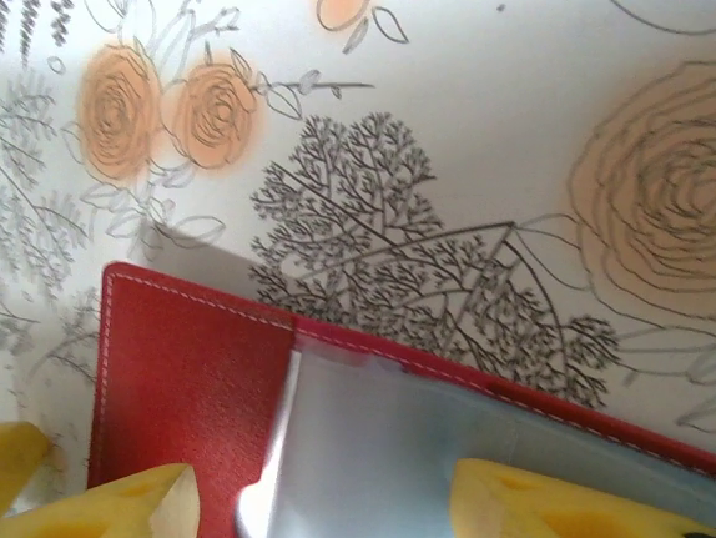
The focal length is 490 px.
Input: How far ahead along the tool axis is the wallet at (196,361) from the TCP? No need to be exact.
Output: Along where the gripper points, the separation between its tips and the wallet at (196,361) is 3 centimetres.
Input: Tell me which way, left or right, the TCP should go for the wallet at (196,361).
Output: For alignment with the wallet at (196,361), the direction of travel is left.
